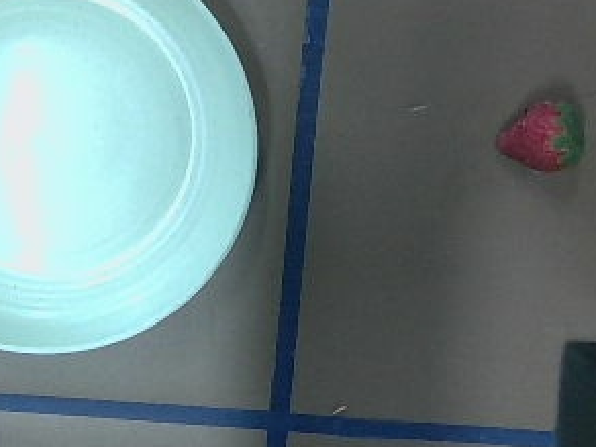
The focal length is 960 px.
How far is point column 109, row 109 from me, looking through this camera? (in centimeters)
43.3
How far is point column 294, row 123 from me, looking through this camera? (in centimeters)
44.9
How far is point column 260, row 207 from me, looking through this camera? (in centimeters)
46.0
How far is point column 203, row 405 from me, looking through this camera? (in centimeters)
48.8
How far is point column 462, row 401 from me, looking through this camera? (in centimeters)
49.6
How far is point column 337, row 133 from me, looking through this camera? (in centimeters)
45.2
